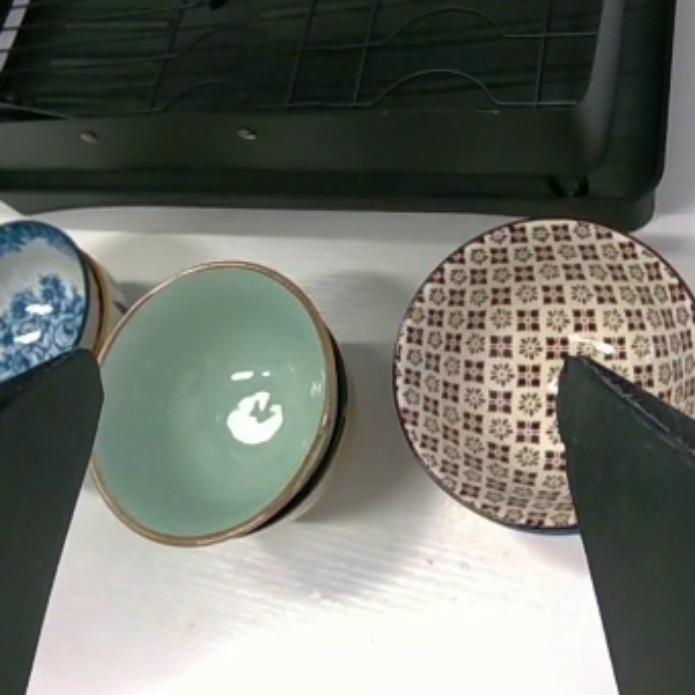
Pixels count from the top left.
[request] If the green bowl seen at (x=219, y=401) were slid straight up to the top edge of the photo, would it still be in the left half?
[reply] Yes.
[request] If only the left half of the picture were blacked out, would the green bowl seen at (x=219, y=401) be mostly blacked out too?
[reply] Yes.
